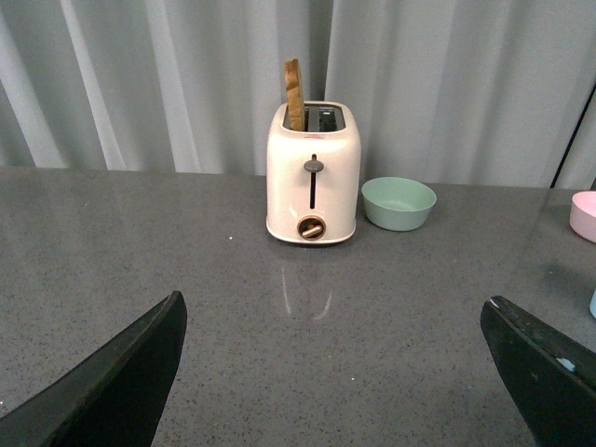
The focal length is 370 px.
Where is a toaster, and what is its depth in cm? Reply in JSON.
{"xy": [313, 165], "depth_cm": 45.5}
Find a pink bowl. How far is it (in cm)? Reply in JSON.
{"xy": [582, 218], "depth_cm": 57.5}
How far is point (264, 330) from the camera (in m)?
0.416
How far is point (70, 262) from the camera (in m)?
0.521
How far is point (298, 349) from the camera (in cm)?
39.3
